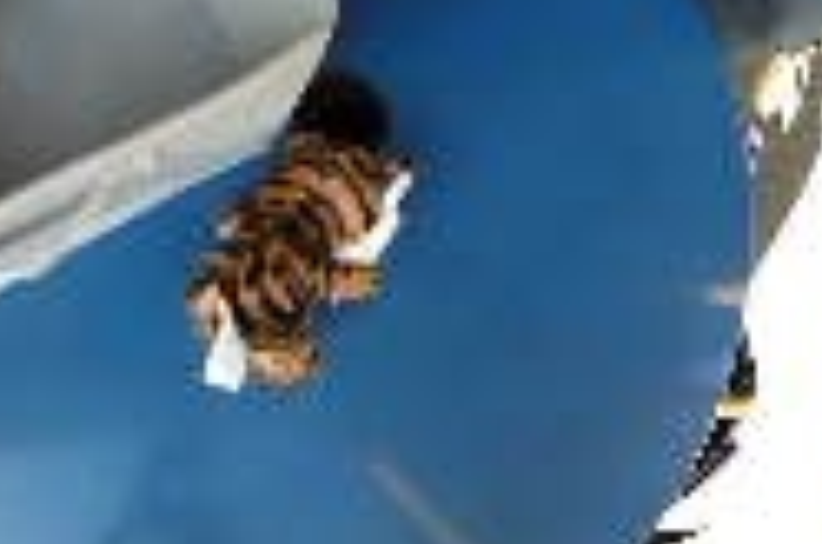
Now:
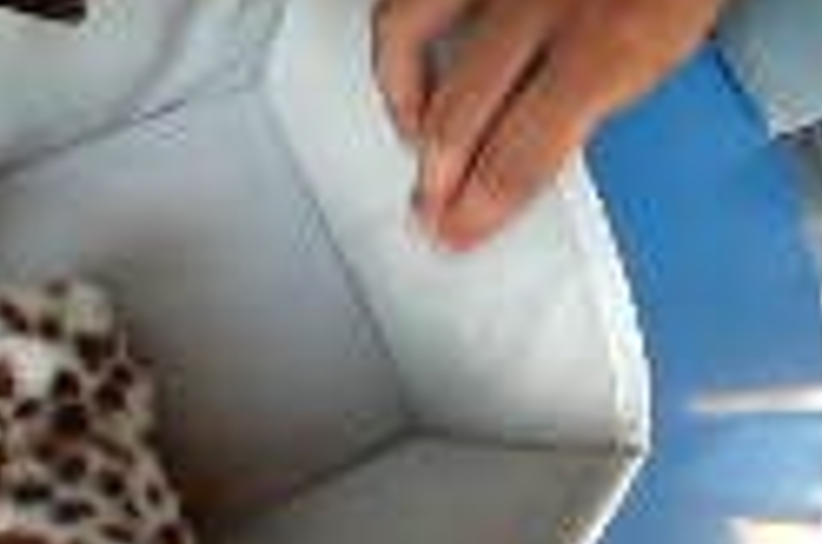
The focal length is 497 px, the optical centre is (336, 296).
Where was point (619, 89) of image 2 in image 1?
out of view
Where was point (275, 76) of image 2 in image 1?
out of view
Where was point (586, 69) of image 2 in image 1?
out of view
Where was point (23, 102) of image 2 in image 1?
out of view
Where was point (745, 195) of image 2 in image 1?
out of view
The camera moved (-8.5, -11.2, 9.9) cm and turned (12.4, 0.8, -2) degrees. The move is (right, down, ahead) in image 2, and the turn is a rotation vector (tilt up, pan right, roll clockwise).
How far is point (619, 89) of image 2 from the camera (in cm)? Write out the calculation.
Same point in image 1: out of view, so can't triangulate
Depth by eye ~ 11.4 cm
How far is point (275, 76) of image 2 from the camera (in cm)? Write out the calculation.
Same point in image 1: out of view, so can't triangulate
Depth by eye ~ 24.0 cm
